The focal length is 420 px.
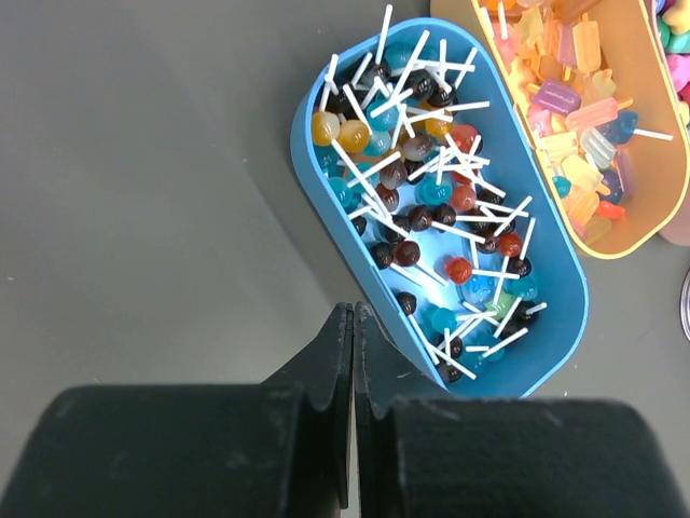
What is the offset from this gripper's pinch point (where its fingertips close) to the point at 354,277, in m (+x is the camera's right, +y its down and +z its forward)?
(0.001, -0.009, 0.078)

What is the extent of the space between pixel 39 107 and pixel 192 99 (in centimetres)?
6.1

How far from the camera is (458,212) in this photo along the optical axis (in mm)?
233

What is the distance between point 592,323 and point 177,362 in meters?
0.265

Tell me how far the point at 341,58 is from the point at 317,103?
20mm

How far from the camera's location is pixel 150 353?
0.196 meters

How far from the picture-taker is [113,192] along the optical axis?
186 mm

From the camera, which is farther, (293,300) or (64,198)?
(293,300)

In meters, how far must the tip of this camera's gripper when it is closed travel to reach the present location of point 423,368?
0.073

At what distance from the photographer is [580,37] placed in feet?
0.779

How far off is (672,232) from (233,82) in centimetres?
29.9

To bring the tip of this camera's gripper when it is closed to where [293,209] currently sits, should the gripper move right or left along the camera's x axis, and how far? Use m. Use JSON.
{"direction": "left", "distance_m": 0.030}

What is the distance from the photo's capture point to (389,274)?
0.741 feet

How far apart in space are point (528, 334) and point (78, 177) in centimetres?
24.8

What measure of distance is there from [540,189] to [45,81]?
0.230 metres

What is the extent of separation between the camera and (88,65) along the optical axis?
0.586ft

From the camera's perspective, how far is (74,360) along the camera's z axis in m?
0.186

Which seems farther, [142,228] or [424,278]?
[424,278]

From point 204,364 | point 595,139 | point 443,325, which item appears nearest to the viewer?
point 204,364

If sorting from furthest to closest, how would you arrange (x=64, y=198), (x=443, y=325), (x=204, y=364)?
(x=443, y=325), (x=204, y=364), (x=64, y=198)

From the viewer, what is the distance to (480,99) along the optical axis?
8.23 inches

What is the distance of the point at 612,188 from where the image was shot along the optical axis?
0.268 metres

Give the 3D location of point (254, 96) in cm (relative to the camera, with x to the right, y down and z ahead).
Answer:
(-4.6, -7.9, 20.3)

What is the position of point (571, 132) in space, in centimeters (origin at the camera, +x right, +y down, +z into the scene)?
(13.6, -7.8, 25.6)

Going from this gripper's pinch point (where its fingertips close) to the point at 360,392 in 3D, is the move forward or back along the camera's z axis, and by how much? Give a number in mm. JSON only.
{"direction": "back", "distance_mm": 76}

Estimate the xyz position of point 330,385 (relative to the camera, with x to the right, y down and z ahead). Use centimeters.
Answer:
(-0.4, 2.3, 7.8)
